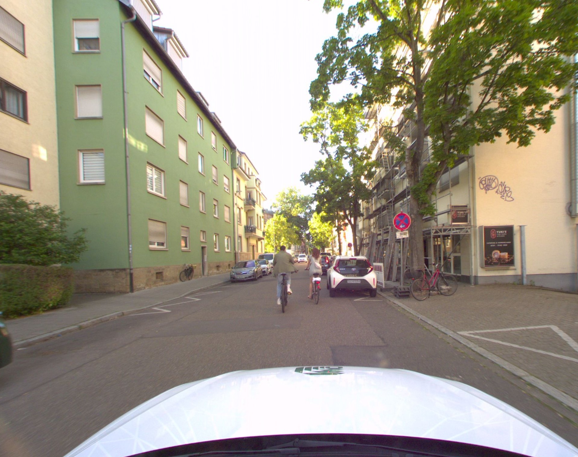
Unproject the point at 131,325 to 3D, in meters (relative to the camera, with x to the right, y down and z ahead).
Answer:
(-4.03, 2.49, 7.80)

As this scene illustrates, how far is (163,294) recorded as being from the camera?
14.1m

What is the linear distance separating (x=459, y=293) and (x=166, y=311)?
31.8 ft

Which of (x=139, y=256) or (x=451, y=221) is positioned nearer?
(x=451, y=221)

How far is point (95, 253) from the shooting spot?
1420 cm

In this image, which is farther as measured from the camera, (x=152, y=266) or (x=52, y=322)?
(x=152, y=266)

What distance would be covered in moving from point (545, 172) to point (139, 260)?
18219 millimetres

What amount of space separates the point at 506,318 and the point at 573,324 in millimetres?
1100

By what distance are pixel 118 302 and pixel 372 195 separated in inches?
793

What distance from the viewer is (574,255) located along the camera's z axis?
10.6 m

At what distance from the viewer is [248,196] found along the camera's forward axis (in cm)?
3986

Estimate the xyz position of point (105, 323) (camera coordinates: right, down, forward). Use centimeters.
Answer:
(-514, 267, 859)

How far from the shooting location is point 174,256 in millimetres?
18527

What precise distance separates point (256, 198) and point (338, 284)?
31.1 metres

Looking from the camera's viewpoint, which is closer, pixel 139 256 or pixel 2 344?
pixel 2 344

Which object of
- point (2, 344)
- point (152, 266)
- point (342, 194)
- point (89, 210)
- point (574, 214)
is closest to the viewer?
point (2, 344)

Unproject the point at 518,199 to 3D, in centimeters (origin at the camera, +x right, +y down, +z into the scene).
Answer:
(903, -111, 1095)

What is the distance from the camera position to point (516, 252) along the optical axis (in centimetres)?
1080

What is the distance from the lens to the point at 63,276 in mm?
9969

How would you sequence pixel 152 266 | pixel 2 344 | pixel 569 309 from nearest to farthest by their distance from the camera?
pixel 2 344 < pixel 569 309 < pixel 152 266

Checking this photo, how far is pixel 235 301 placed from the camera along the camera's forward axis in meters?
11.0

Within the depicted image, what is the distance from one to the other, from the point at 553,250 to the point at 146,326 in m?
14.4

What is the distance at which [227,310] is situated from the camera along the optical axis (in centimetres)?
901
